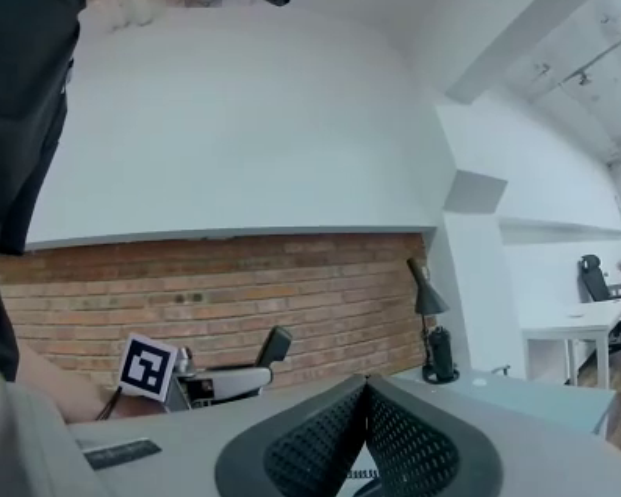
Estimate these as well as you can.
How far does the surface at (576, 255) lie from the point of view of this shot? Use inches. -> ~57.3 inches
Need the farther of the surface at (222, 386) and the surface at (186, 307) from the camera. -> the surface at (186, 307)
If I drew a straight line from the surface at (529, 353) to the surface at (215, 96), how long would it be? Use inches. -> ~93.6 inches
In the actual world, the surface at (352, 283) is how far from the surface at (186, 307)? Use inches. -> ~26.6 inches
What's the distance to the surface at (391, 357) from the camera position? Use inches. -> ~37.5 inches
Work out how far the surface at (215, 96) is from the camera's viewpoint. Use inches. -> ~39.3 inches
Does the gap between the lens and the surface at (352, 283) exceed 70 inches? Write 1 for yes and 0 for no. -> 0
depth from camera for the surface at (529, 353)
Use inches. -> ~42.2 inches
